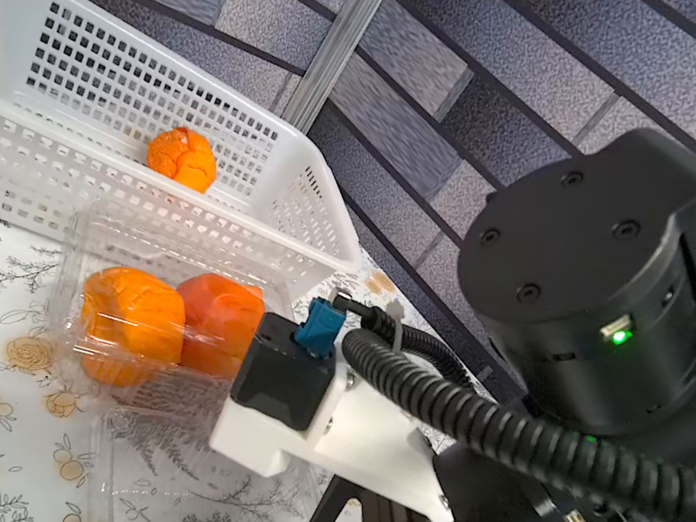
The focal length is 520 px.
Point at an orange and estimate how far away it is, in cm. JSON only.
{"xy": [131, 305], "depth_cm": 33.0}
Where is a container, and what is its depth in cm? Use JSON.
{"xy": [59, 92], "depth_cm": 52.2}
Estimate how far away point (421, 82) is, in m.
0.795
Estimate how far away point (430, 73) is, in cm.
78.6
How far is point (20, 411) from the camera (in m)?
0.304
